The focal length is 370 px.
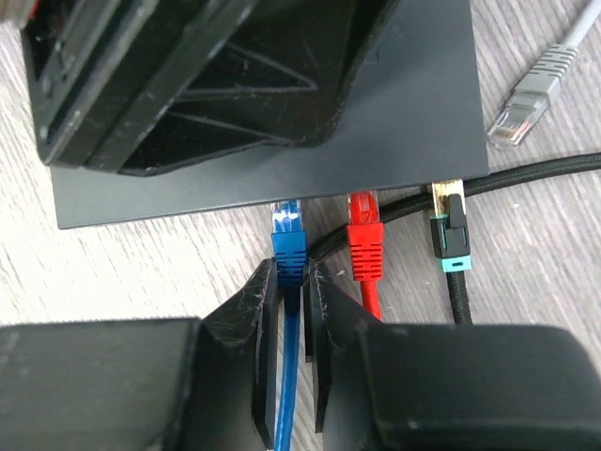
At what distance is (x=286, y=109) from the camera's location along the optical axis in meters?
0.096

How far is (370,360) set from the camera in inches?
1.34

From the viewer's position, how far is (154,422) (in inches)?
1.21

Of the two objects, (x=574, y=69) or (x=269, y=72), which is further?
(x=574, y=69)

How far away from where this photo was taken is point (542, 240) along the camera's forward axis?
0.151 metres

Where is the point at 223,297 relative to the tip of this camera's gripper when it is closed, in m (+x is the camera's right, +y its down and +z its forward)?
(-0.031, 0.013, 0.008)

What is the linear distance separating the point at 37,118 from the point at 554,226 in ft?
0.576

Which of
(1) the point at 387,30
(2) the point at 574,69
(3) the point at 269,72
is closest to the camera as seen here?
(3) the point at 269,72

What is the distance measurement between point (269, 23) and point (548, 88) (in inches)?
4.80

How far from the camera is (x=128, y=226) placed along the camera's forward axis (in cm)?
15.9

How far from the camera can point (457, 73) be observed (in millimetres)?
126

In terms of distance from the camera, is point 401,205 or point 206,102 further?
point 401,205

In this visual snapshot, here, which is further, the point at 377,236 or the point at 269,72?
the point at 377,236

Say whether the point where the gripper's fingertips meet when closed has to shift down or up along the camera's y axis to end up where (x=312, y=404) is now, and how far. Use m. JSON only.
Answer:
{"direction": "down", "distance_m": 0.059}

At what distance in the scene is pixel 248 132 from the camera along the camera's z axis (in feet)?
0.327

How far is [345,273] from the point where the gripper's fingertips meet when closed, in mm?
22

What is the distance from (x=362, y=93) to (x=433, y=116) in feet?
0.085

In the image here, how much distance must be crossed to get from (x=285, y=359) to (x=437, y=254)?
71 mm

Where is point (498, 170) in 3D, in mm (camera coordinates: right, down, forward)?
(81, -23, 151)

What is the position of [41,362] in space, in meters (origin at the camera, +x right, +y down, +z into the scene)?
(-0.023, 0.012, 0.032)

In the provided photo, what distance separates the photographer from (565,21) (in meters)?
0.149

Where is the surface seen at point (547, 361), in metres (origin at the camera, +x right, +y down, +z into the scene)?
(0.022, 0.012, 0.032)

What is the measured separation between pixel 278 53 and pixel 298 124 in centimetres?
3.1

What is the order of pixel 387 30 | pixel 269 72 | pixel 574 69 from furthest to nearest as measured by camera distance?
pixel 574 69, pixel 387 30, pixel 269 72

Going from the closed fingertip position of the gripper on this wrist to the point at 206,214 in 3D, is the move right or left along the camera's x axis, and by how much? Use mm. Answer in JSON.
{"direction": "left", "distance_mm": 38}

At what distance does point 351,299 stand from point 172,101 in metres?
0.066

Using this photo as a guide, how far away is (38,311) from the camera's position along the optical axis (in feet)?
0.531
